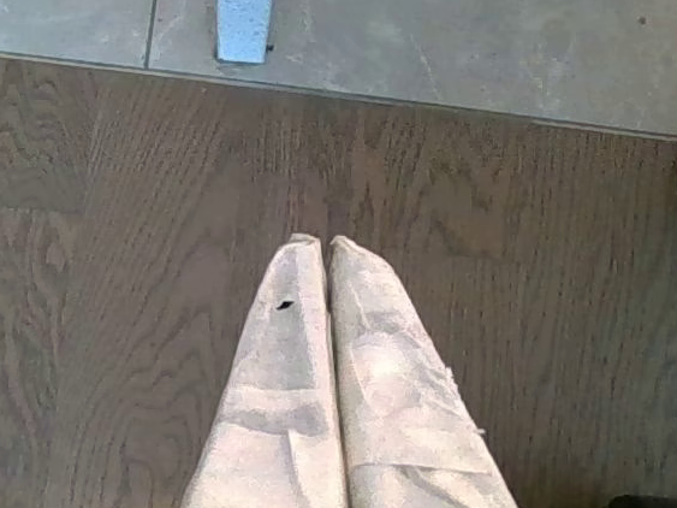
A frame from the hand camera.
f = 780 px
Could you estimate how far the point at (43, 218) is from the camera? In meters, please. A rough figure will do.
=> 0.65
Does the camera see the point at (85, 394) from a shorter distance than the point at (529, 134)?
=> Yes
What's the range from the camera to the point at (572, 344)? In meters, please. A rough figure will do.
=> 0.71
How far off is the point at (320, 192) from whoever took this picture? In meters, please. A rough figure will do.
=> 0.70
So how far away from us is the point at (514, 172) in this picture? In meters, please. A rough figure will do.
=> 0.73
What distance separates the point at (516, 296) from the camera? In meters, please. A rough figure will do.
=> 0.71
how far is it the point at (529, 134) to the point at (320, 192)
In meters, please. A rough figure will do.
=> 0.20
